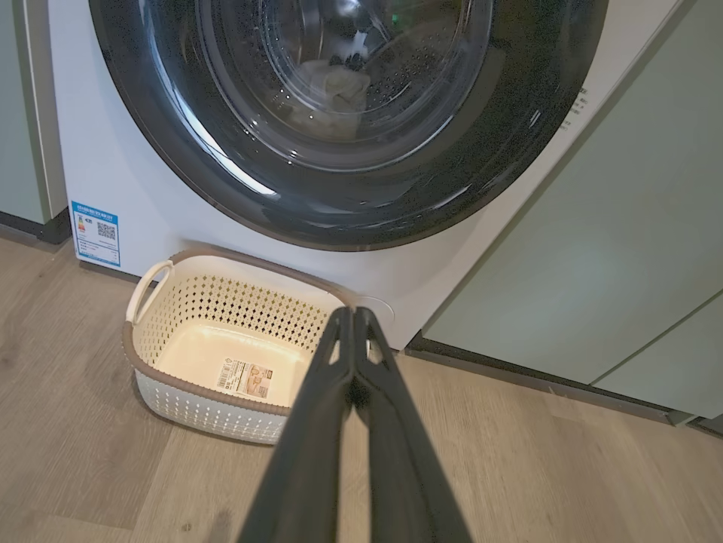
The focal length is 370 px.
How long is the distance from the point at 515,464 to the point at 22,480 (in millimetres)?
724

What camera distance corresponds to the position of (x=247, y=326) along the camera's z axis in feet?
2.056

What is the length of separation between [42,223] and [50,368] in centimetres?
22.4

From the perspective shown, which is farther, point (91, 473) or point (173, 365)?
point (173, 365)

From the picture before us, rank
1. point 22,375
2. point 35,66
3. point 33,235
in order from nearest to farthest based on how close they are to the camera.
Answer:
point 35,66 → point 22,375 → point 33,235

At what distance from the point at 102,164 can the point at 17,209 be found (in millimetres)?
196

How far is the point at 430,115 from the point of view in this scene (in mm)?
410

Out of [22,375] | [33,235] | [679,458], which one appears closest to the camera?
[22,375]

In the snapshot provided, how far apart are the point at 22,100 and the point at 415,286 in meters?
0.579

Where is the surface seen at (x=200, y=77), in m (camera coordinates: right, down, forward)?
(-0.178, -0.215, 0.393)

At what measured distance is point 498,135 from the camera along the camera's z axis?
0.389 meters

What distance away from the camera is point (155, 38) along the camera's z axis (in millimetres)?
354

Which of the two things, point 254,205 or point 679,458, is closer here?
point 254,205

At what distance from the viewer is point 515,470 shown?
2.153ft

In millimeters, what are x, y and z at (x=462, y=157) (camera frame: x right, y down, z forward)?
(114, -128, 411)

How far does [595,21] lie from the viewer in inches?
12.34

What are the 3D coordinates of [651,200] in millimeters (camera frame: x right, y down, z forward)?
(381, -94, 477)

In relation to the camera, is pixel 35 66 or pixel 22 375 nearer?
pixel 35 66

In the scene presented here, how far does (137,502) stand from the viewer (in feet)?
1.385

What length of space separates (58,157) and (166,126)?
21.4 centimetres

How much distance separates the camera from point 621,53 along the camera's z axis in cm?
35.7

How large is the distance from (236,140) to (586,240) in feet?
1.613

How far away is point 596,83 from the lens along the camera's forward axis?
1.240ft
